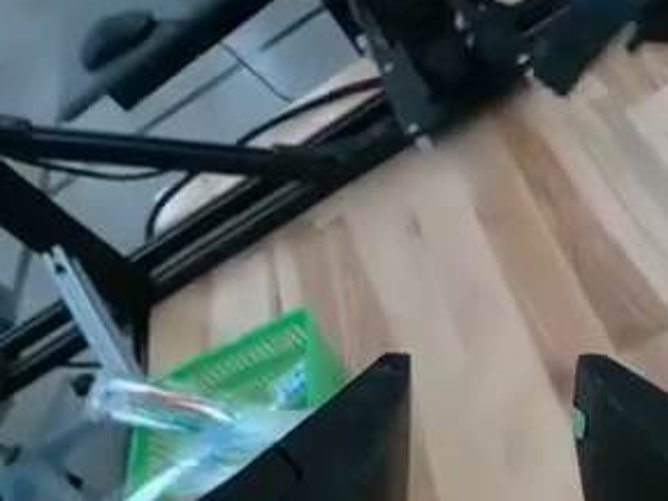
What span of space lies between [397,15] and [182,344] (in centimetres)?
33.1

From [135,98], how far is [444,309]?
2.082 feet

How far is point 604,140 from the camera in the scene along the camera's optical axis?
0.53 metres

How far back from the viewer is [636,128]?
51.5cm

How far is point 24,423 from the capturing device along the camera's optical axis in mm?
2061

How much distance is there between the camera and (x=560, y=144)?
1.802 feet

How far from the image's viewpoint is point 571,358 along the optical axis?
0.44 meters

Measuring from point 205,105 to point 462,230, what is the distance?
2346mm

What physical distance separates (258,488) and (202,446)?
0.44 m

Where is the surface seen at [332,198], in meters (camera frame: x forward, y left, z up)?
(0.675, -0.001, 0.046)

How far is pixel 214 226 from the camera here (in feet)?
2.39

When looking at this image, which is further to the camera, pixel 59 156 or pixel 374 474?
pixel 59 156

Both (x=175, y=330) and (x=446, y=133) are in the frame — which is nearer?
(x=446, y=133)

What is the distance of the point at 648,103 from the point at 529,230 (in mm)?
129

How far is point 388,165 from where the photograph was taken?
656mm

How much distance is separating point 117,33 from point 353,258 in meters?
0.56

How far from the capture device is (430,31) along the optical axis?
0.61 metres

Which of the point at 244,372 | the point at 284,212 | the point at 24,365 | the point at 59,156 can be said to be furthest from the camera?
the point at 24,365

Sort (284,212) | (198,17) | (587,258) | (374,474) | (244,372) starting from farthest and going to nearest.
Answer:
(198,17)
(284,212)
(244,372)
(587,258)
(374,474)

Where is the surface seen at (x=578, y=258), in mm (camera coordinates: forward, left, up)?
(478, -160, -5)

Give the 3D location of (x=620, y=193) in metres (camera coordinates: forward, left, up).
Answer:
(0.490, -0.193, 0.038)

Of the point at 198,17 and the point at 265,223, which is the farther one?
the point at 198,17

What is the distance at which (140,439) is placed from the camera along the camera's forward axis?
541 mm
